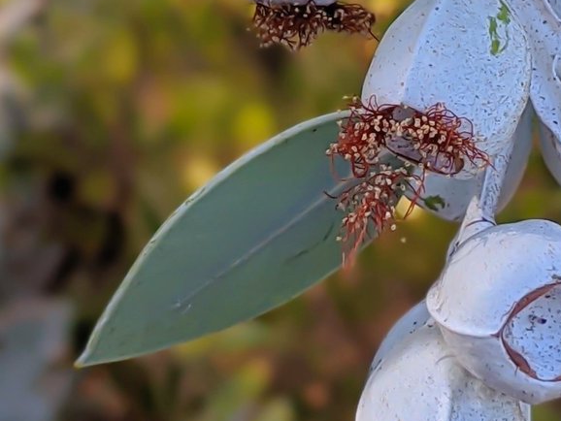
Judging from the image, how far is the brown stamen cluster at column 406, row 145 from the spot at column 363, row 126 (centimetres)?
about 0.6 centimetres
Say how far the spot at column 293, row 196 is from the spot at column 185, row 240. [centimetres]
about 1.9 centimetres
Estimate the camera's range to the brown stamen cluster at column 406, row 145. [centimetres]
about 26.8 centimetres
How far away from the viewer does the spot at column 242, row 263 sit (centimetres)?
about 29.7 centimetres
